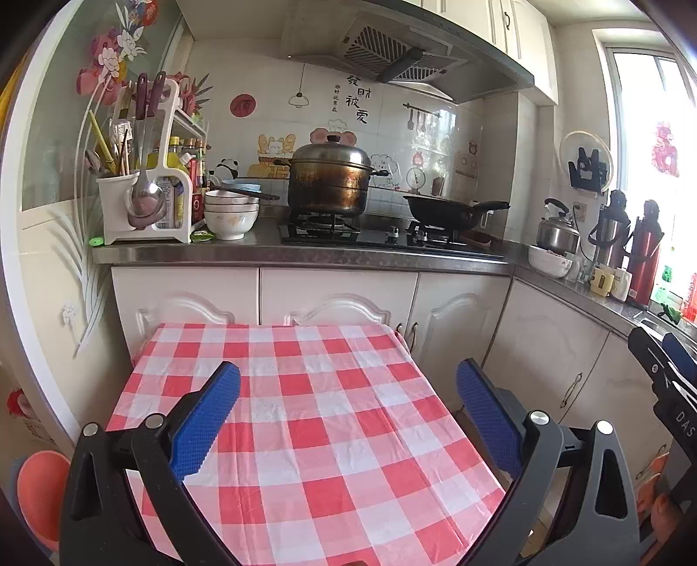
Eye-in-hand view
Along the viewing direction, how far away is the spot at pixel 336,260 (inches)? Approximately 23.4 inches
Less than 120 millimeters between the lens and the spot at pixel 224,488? No
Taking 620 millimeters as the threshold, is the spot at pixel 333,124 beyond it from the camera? Yes
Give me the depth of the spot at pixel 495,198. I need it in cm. Approximately 109.9 centimeters
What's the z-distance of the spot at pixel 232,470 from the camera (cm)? Approximately 26.7 centimeters
